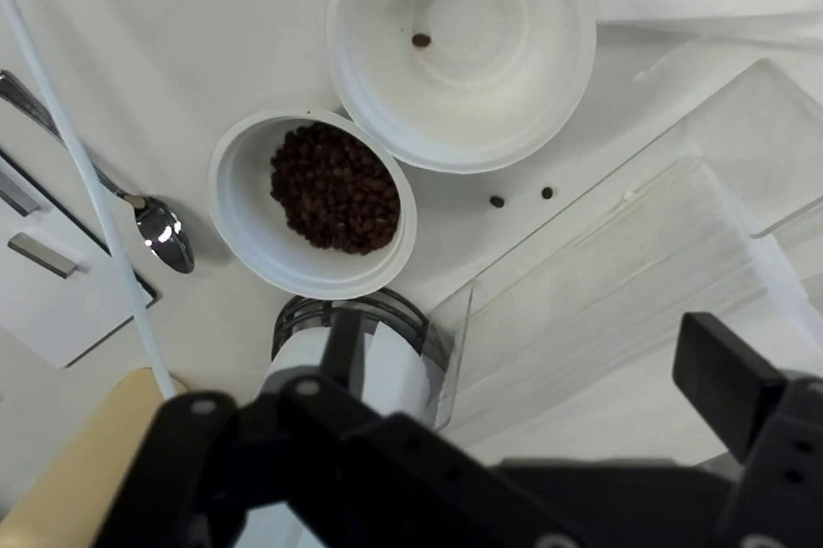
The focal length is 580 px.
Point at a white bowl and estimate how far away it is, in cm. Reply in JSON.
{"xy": [328, 275], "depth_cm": 47.1}
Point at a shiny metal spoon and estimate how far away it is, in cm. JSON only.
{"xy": [159, 224], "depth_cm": 51.3}
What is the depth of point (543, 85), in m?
0.370
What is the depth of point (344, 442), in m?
0.093
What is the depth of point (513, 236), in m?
0.462
